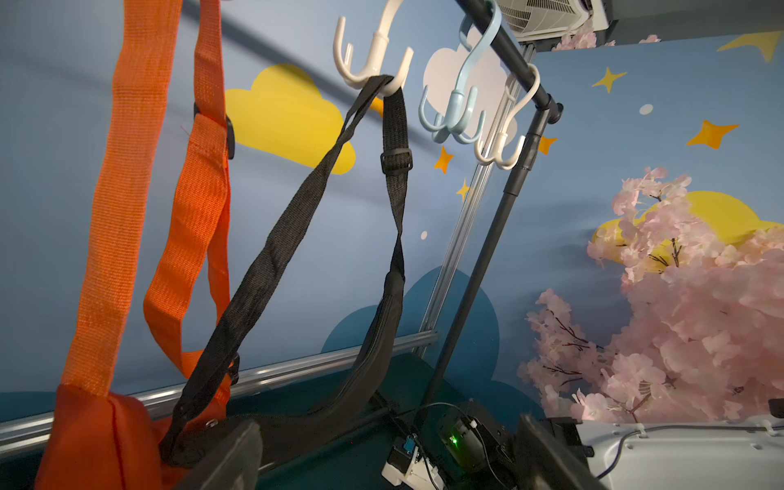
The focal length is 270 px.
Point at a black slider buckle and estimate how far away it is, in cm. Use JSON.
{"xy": [393, 165], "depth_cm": 26.7}
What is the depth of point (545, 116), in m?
0.450
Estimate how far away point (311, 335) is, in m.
0.666
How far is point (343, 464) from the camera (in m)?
0.518
